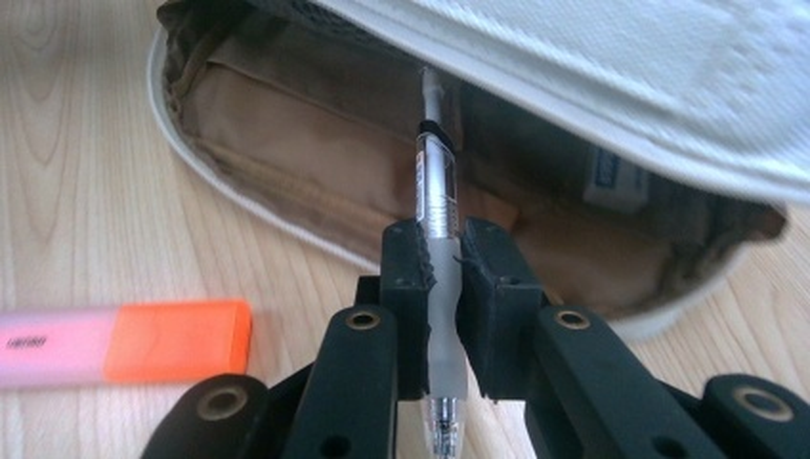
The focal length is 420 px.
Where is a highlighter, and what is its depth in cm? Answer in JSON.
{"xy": [155, 341], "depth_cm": 12.6}
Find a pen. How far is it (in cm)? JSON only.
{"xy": [436, 215], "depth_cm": 9.5}
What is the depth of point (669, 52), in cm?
7.6
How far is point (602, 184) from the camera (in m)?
0.14
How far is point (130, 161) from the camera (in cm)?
17.5
